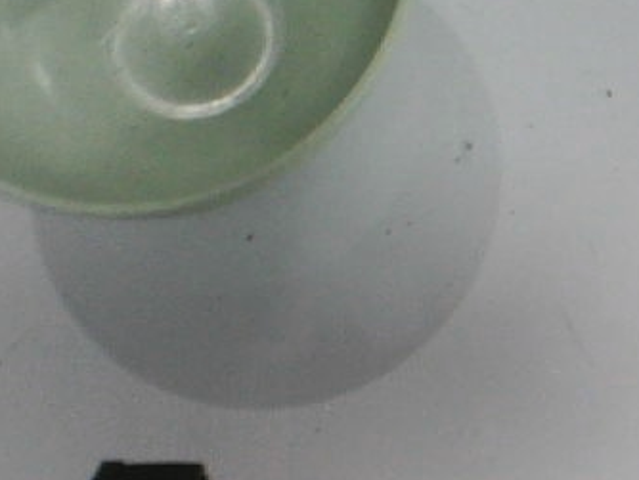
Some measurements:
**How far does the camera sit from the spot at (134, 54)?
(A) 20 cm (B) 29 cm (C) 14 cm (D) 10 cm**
(B)

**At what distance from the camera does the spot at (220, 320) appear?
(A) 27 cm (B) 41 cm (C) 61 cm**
(A)

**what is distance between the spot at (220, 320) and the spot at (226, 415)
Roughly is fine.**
3 cm.

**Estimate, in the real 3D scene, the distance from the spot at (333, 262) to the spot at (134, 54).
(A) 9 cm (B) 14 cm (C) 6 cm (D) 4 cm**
(A)

